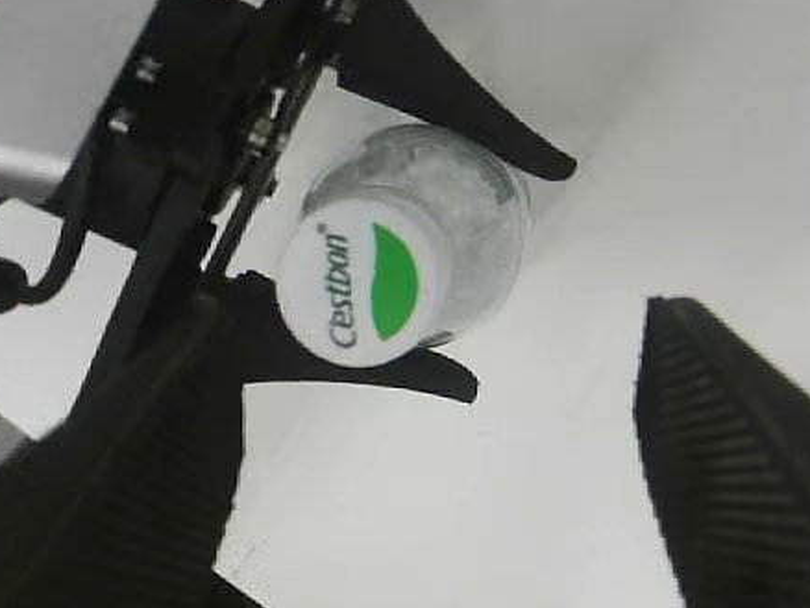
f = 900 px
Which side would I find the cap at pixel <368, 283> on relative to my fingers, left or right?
left
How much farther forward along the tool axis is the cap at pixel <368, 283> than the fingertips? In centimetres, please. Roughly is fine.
4
